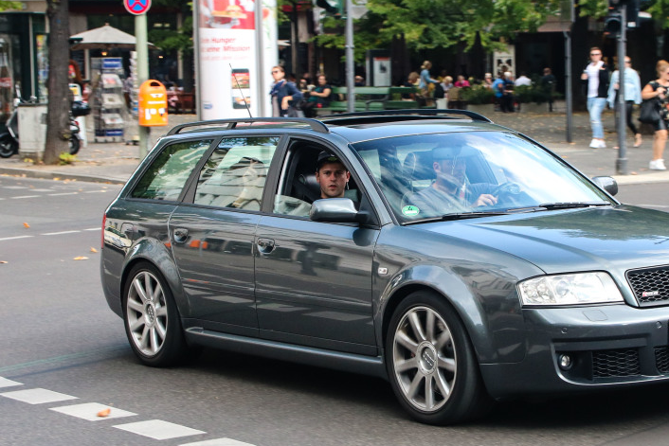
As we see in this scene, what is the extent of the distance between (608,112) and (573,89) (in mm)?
9384

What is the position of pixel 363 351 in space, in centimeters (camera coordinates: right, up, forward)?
(15, -66, 712)

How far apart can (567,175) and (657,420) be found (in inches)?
70.5

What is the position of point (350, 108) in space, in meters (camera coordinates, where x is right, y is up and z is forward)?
(0.30, 2.19, 26.61)

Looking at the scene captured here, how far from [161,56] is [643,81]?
2784 centimetres

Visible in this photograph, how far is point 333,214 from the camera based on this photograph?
7.10 metres

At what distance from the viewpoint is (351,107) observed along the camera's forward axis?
2556 centimetres

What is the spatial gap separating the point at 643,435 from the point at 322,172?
2.39 metres

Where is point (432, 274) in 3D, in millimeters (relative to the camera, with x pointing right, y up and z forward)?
(468, -244, 6632)

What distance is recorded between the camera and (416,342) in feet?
22.2

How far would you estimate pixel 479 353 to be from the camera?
642cm

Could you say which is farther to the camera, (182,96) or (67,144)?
(182,96)

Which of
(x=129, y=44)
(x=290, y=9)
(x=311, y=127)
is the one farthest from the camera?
(x=290, y=9)

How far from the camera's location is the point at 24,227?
1763cm

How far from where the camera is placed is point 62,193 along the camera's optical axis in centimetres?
2305

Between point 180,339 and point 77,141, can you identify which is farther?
point 77,141

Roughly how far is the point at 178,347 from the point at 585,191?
8.65 feet

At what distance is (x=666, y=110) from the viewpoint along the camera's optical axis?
89.4ft

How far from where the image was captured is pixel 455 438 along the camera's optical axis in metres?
6.48

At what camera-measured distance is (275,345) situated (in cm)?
772

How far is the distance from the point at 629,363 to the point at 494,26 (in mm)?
28959

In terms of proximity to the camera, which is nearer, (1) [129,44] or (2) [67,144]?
(2) [67,144]

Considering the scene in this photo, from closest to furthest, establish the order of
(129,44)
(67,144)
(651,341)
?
(651,341) < (67,144) < (129,44)
